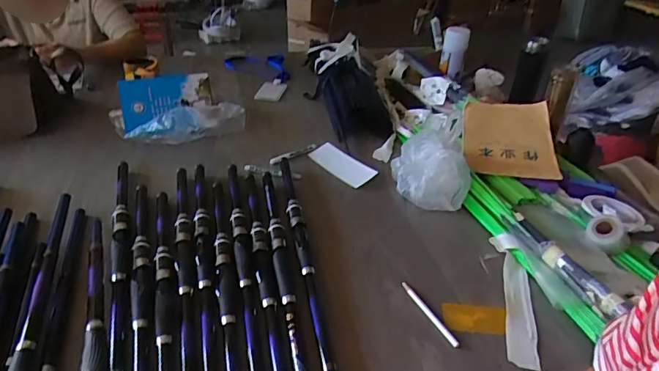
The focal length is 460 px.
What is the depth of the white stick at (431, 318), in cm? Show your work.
Endpoints: (402, 282), (458, 347)
Physical size ~ 12.5 cm
Size in pixels = sqrt((458 - 402)**2 + (347 - 282)**2) = 86 px
Depth = focal length * physical size / size in pixels = 460 * 12.5 / 86 = 66.9 cm
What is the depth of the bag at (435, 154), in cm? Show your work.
Endpoints: (430, 114), (430, 210)
Physical size ~ 19.8 cm
Size in pixels = 210 - 114 = 96 px
Depth = focal length * physical size / size in pixels = 460 * 19.8 / 96 = 94.9 cm
